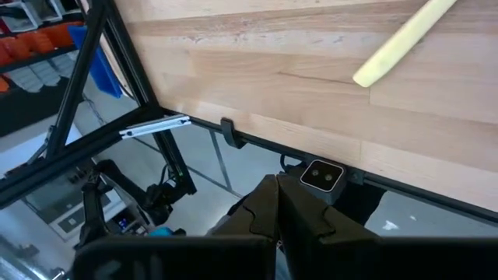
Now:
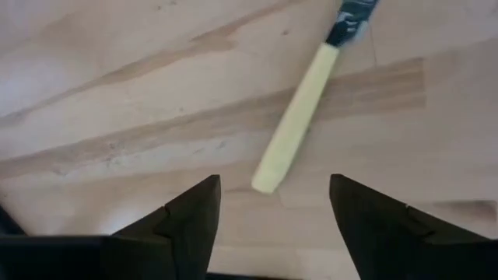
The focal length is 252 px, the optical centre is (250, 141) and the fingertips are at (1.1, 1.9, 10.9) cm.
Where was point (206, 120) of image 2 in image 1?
[335, 15]
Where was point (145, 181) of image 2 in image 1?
[261, 59]
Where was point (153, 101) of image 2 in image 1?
out of view
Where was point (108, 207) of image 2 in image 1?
[223, 75]
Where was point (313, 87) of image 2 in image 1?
out of view
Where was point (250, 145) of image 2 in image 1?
[363, 44]
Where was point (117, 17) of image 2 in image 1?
out of view
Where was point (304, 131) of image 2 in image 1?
[416, 42]
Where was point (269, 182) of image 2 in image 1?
[369, 77]
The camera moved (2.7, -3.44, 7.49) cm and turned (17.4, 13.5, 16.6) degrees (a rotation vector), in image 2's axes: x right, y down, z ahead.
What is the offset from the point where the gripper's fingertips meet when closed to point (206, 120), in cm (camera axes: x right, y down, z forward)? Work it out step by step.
Same point in image 1: (335, 15)
Lens distortion: small
With the camera's turn undone = (335, 15) rotated by (-17.4, -13.5, -16.6) degrees = (244, 94)
Parallax in x = 244 - 206 = 38 px
Pixels from centre = 244 - 250 = -6 px
Depth = (focal length * move right - pixels from centre * move ahead) / parallax = (252 * 2.7 - (-6) * 7.49) / 38 = (680.4 - (-44.94)) / 38 = 725.34 / 38 = 19.1 cm
Right of the camera = (x - centre x) * depth / focal length = (206 - 250) * 19.1 / 252 = -3.3 cm
Down from the camera = (y - centre y) * depth / focal length = (120 - 141) * 19.1 / 252 = -1.6 cm
From the fingertips = (right, down, depth) - fingertips = (-3.3, -1.6, 19.1) - (1.1, 1.9, 10.9) = (-4.4, -3.5, 8.2) cm
Between the fingers? no
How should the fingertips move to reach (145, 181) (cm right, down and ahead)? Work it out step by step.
Same point in image 1: (261, 59)
Lens distortion: small
With the camera's turn undone = (261, 59) rotated by (-17.4, -13.5, -16.6) degrees = (190, 145)
Parallax in x = 190 - 145 = 45 px
Pixels from centre = 190 - 250 = -60 px
Depth = (focal length * move right - pixels from centre * move ahead) / parallax = (252 * 2.7 - (-60) * 7.49) / 45 = (680.4 - (-449.4)) / 45 = 1129.8 / 45 = 25.1 cm
Right of the camera = (x - centre x) * depth / focal length = (145 - 250) * 25.1 / 252 = -10.5 cm
Down from the camera = (y - centre y) * depth / focal length = (181 - 141) * 25.1 / 252 = 4.0 cm
From the fingertips = (right, down, depth) - fingertips = (-10.5, 4.0, 25.1) - (1.1, 1.9, 10.9) = (-11.6, 2.1, 14.2) cm
Between the fingers? no
